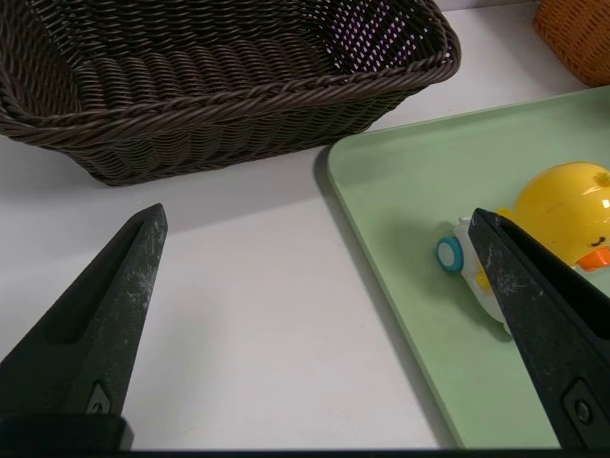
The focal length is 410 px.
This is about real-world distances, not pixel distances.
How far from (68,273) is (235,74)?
8.66 inches

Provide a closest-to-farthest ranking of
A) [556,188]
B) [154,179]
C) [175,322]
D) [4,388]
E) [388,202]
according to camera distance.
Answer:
[4,388], [556,188], [175,322], [154,179], [388,202]

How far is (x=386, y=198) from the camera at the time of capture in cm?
33.6

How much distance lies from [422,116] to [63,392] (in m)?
0.390

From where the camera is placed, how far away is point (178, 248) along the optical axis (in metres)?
0.287

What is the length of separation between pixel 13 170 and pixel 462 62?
17.40 inches

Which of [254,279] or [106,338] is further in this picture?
[254,279]

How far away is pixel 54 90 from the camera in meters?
0.280

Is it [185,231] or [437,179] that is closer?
[185,231]

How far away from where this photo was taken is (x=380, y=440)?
0.247 meters

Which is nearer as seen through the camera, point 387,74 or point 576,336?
point 576,336

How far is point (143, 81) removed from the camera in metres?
0.344

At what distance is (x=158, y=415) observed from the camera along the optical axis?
232 mm

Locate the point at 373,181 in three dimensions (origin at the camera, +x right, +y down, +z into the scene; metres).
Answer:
(0.056, -0.039, 0.342)

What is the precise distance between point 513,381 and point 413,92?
20.5 centimetres

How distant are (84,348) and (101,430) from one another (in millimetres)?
18

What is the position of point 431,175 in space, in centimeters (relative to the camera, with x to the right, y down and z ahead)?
(10.8, -4.5, 35.6)

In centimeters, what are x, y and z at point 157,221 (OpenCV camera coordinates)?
(-4.2, -0.2, 11.3)

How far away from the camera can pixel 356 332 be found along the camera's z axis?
27.8cm

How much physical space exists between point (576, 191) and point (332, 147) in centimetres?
17.6

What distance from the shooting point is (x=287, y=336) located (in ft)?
0.881

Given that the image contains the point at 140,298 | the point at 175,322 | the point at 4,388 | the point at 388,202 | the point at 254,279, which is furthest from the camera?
the point at 388,202

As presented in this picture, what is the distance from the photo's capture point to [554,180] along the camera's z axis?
22.2cm
